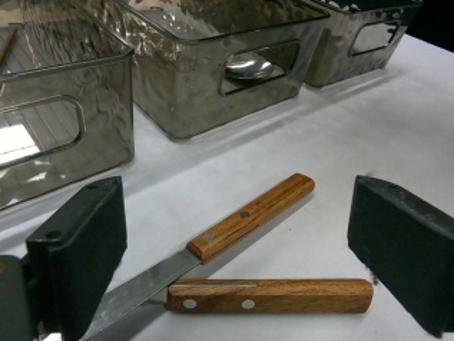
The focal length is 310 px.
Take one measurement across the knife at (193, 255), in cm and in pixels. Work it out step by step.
Actual size ≈ 1.2 cm
Opposite edges: (186, 244), (199, 264)
Size in the image = √((199 − 186)² + (264 − 244)²) = 24 px
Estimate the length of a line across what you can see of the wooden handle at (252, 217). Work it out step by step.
Actual size ≈ 1.3 cm
Opposite edges: (245, 206), (257, 225)
Size in the image = √((257 − 245)² + (225 − 206)²) = 22 px
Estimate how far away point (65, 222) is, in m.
0.07
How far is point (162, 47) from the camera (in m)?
0.19
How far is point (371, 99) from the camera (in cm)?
32.5
